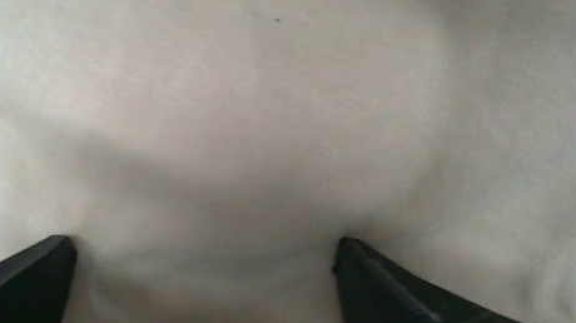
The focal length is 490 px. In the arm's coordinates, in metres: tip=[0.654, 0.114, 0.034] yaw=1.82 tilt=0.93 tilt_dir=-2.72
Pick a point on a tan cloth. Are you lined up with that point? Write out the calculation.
Tan cloth: pixel (204, 76)
Spot straight below the gripper: (202, 249)
Error right in the picture ~ 0.004 m
Error up in the picture ~ 0.049 m
Picture right, in the arm's axes = (cos(yaw), sin(yaw)) = (cos(1.82), sin(1.82)) = (-0.247, 0.969)
Picture up, in the arm's axes = (-sin(yaw), cos(yaw)) = (-0.969, -0.247)
Move = error right * picture right + error up * picture up = 0.004 * (-0.247, 0.969) + 0.049 * (-0.969, -0.247) = (-0.048, -0.008) m
Target = tip + move = (0.654, 0.114) + (-0.048, -0.008) = (0.606, 0.106) m
Length of the move = sqrt((-0.048)**2 + (-0.008)**2) = 0.049 m
Lined up (within 0.02 m)? 0.049 >= 0.02, so no
